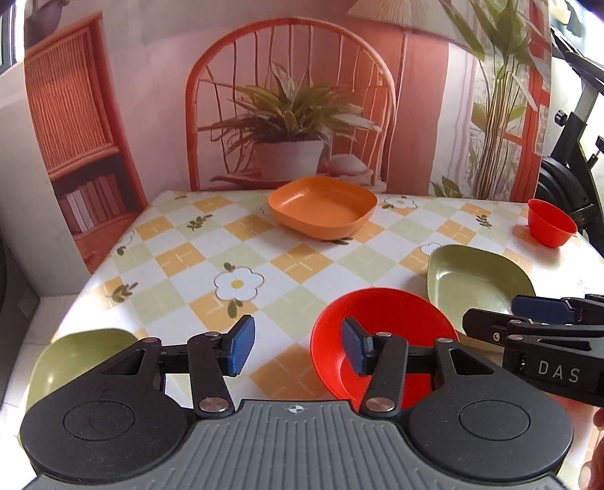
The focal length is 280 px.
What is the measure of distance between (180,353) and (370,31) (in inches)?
22.23

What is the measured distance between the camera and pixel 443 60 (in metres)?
0.426

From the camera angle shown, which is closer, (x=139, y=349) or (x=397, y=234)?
(x=139, y=349)

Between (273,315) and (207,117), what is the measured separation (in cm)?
39.8

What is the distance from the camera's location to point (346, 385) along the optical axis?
0.210 meters

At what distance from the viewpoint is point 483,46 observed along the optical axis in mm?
396

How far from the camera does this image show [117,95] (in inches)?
15.33

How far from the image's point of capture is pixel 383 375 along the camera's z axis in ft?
0.236

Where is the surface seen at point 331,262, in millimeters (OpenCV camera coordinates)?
(43, 9, 350)

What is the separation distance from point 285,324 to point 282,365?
0.154ft

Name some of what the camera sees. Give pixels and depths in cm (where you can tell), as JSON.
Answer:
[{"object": "orange square plate", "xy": [322, 206], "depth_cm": 45.0}, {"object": "printed backdrop", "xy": [295, 94], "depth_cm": 47.1}, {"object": "green square plate", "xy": [472, 280], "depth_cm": 30.5}, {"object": "green dish", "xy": [72, 354], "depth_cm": 21.0}, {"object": "red round bowl", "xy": [396, 311], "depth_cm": 22.3}, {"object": "small red bowl", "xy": [549, 222]}]

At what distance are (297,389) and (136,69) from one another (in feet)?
1.820

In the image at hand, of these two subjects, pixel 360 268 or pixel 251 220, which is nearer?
pixel 360 268

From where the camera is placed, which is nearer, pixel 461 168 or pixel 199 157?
pixel 199 157

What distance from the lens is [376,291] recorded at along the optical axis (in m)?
0.228

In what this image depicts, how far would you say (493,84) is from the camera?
1.487 ft

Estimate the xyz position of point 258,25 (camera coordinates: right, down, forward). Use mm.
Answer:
(-65, -392, 361)

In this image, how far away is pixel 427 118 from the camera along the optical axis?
52.0 centimetres
